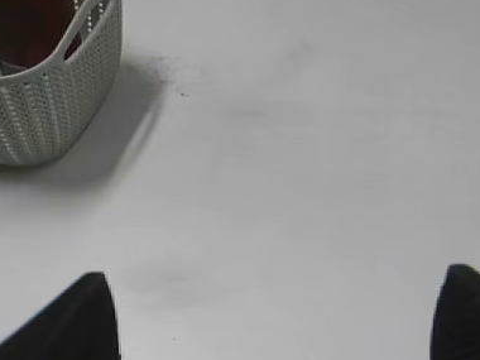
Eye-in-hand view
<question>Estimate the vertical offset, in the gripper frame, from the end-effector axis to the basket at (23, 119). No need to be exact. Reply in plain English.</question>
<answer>Go 4 centimeters down.</answer>
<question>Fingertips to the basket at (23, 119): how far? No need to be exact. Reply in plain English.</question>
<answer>About 28 centimeters straight-line.</answer>
